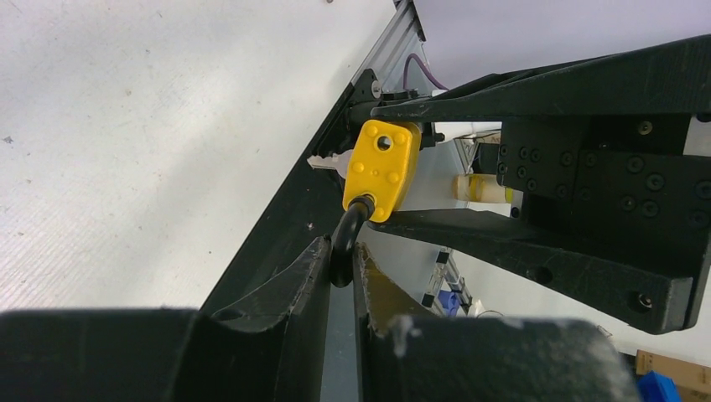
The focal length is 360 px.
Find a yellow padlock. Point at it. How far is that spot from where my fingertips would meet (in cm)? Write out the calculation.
Where the fingertips would meet: pixel (341, 246), depth ≈ 14.9 cm
Yellow padlock: pixel (386, 150), depth ≈ 16.0 cm
Ahead = object depth - fingertip depth = 16.0 - 14.9 = 1.1 cm
Right of the fingertips ≈ 1.9 cm
Down from the fingertips ≈ -4.1 cm
Straight-line distance = √(ahead² + right² + down²) = √(1.1² + 1.9² + (-4.1)²) = 4.7 cm
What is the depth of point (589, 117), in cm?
14.9
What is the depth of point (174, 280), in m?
0.369
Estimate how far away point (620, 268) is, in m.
0.127
